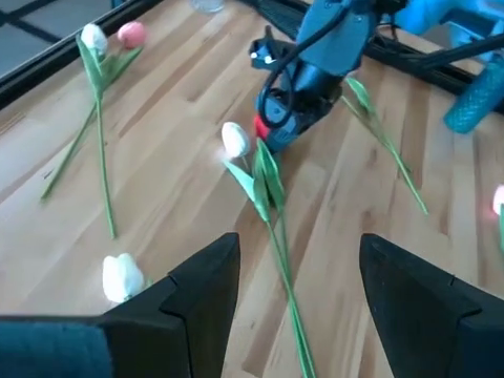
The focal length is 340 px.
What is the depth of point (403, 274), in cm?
7.7
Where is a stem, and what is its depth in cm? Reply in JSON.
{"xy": [101, 140], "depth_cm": 41.9}
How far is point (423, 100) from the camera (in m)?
0.649
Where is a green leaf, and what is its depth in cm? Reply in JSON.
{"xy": [97, 80], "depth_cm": 45.3}
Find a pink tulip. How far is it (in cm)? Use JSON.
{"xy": [131, 35], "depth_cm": 51.7}
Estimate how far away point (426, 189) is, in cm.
50.8
